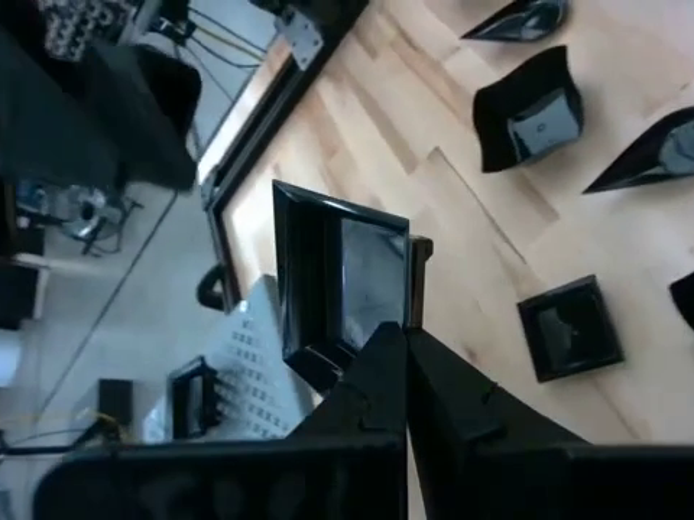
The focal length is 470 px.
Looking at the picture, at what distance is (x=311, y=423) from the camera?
0.205 feet

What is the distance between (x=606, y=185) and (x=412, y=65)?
0.962ft

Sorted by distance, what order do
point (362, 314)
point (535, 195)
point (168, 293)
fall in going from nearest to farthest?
point (362, 314) → point (535, 195) → point (168, 293)

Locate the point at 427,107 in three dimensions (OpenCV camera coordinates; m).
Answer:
(0.086, -0.164, 0.500)

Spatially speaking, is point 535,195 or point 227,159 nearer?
point 535,195

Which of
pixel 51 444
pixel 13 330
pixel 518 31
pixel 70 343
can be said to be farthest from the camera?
pixel 13 330

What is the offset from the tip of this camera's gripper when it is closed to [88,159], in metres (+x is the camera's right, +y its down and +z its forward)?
(-0.090, -0.050, 0.031)

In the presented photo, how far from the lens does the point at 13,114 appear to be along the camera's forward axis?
0.139 metres

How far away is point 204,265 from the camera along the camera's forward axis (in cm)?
286.5

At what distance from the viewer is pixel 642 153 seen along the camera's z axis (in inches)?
12.20

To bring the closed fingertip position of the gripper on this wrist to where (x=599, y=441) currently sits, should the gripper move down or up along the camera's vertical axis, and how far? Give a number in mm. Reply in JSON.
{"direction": "down", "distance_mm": 101}

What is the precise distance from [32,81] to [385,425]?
14.2cm

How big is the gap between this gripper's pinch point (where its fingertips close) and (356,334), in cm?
3.7

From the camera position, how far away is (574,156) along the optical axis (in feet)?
1.186

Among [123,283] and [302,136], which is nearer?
[302,136]

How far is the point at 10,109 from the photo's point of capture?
0.457 feet

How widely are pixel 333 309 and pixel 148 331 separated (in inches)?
135.04

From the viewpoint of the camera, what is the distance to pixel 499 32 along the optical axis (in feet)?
1.410

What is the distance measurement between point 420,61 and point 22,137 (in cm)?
46.4

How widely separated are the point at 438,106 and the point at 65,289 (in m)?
5.668

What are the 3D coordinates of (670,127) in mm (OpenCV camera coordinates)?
(217, -89, 303)

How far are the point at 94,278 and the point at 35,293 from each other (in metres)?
1.722

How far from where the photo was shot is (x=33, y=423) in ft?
15.917

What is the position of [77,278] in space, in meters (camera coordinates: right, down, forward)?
(-2.784, 0.188, 4.935)

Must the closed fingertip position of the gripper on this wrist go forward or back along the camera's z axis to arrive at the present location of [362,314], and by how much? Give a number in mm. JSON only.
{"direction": "forward", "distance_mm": 30}

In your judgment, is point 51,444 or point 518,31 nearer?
point 518,31

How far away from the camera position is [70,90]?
19.4cm
